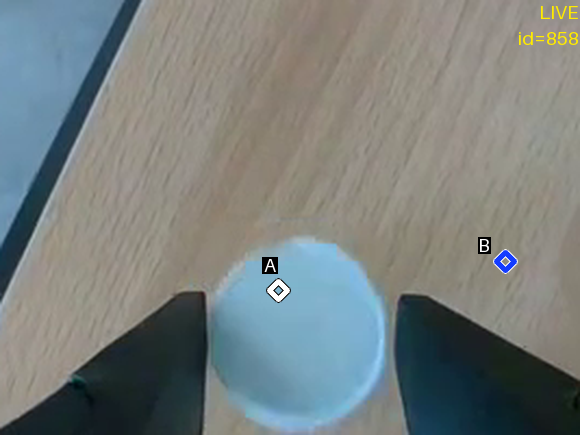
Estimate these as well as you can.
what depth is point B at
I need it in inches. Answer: approximately 6.2 inches
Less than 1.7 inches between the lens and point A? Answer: no
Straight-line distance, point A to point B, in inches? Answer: approximately 2.9 inches
